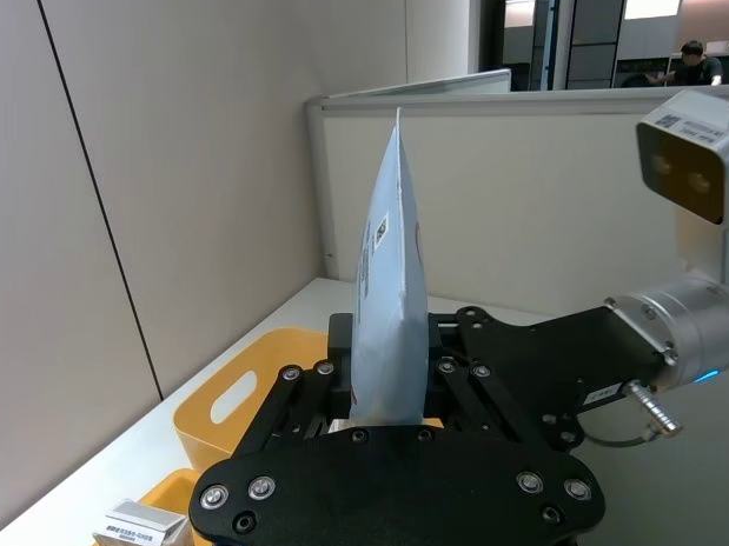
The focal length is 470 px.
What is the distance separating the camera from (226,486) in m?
0.114

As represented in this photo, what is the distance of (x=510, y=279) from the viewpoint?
83.7 cm

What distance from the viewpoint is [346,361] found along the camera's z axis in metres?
0.170

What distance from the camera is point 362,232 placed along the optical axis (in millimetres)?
939

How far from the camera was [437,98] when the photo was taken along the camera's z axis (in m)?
0.761

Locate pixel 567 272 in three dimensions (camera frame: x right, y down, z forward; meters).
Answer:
(0.344, -0.001, 0.783)

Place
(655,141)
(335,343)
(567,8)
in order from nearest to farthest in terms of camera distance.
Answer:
(335,343), (655,141), (567,8)

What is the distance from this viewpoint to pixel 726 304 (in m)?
0.239

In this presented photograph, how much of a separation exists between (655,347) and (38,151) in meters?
0.514

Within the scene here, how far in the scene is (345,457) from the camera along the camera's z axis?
0.399ft

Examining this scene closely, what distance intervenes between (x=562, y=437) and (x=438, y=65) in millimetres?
1614

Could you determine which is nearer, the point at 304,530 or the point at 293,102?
the point at 304,530

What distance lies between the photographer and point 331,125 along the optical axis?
86.2 centimetres

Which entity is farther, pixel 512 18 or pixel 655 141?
pixel 512 18

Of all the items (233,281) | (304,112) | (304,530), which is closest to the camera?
(304,530)

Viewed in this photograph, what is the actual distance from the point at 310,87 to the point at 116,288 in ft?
1.721

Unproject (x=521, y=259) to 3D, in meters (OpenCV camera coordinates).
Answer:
(0.275, -0.024, 0.812)

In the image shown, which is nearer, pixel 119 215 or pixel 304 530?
pixel 304 530

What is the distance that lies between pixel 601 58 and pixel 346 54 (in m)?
2.665

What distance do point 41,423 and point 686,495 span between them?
822mm

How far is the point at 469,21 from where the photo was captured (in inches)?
71.23

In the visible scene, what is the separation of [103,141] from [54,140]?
2.16 inches

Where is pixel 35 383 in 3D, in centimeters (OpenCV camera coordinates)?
(-32.4, 10.9, 45.3)
